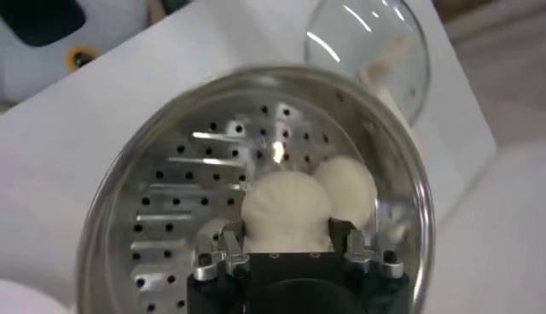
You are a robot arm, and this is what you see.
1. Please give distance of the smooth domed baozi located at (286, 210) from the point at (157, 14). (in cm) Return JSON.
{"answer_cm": 108.3}
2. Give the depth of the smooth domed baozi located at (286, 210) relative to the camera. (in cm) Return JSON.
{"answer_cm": 22.4}
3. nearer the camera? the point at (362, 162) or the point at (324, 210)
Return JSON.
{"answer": "point at (324, 210)"}
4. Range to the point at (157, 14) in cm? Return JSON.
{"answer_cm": 102.5}
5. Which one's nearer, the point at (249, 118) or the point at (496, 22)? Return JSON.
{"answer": "point at (249, 118)"}
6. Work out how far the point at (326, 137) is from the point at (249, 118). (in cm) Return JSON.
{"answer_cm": 9.0}
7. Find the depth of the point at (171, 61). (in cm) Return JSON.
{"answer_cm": 38.5}
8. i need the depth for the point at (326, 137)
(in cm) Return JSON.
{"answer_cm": 30.9}
